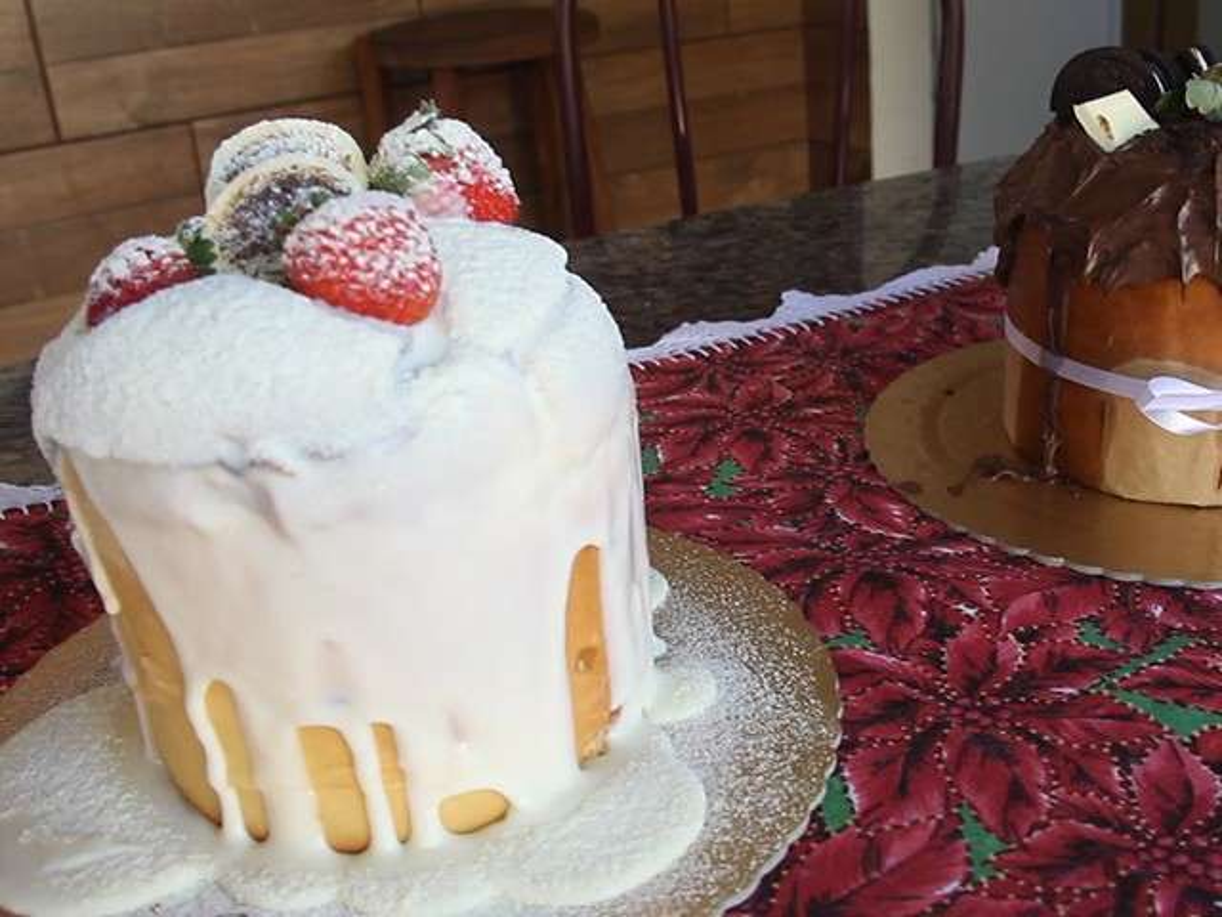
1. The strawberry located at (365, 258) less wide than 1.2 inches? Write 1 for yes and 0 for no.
0
